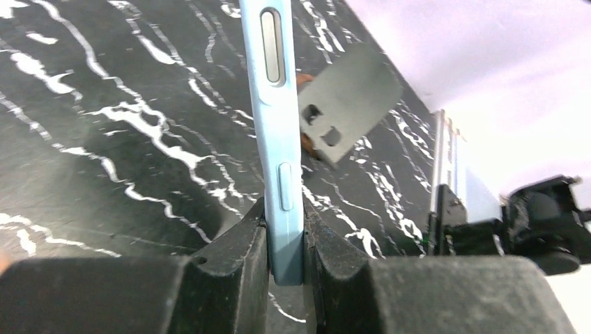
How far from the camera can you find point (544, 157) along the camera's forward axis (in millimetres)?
572

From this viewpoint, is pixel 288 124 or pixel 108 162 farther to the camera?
pixel 108 162

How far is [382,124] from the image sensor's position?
1.313 feet

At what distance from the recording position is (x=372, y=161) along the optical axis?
35.1 cm

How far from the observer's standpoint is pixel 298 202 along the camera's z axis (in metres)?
0.098

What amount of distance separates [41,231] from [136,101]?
0.090m

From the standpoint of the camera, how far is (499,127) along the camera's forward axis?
0.561 meters

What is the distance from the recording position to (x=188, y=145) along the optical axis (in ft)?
0.665

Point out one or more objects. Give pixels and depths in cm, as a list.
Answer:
- phone [279,139]: 8.6 cm

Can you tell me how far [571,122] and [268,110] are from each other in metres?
0.658

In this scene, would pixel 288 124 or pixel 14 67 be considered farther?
pixel 14 67

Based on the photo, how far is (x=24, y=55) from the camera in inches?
6.20

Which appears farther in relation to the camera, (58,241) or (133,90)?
(133,90)

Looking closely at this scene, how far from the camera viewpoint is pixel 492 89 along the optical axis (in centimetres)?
51.9

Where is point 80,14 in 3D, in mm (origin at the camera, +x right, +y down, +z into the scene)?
(-130, -96, 185)

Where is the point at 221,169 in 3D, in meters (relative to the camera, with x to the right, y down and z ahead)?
(-0.048, 0.000, 0.213)

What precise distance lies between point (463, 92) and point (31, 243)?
0.614 meters

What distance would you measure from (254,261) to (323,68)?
0.311m
